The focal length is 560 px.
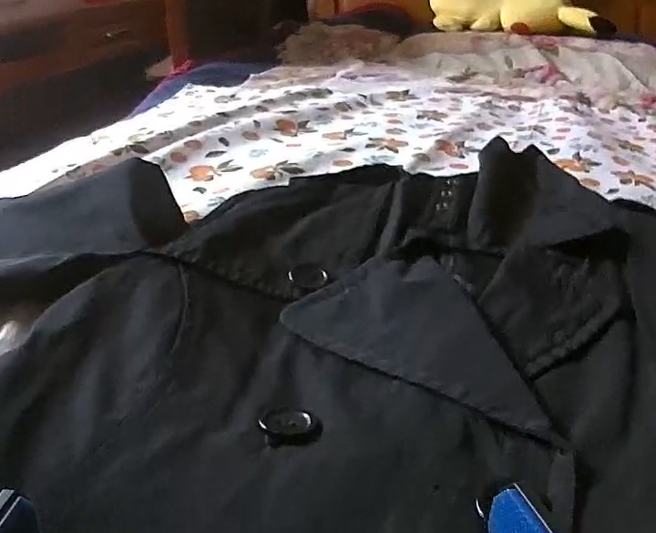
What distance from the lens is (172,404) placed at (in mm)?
231

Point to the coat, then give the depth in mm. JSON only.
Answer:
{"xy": [357, 425], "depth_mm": 219}

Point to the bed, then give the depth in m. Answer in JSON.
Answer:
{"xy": [448, 124], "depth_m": 0.708}

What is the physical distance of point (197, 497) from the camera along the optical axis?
0.608 ft

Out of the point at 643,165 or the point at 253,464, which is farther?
the point at 643,165

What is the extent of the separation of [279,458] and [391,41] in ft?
4.69

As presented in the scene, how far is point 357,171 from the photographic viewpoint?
458 mm

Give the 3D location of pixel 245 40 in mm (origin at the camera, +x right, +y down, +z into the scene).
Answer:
(-207, -614, 1414)

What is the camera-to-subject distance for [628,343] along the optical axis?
0.26 m

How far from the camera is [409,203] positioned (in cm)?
40.4

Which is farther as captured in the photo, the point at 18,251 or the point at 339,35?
the point at 339,35

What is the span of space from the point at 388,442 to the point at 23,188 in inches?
23.20

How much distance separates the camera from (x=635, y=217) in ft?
1.18

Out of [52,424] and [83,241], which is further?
[83,241]

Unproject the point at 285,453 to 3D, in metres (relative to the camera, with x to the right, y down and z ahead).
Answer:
(-0.016, 0.072, 0.206)

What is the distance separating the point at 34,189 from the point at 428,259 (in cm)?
48.5

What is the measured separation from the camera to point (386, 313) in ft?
0.94

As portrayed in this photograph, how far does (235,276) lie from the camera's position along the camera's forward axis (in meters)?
0.32

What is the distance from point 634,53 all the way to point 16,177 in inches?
53.99
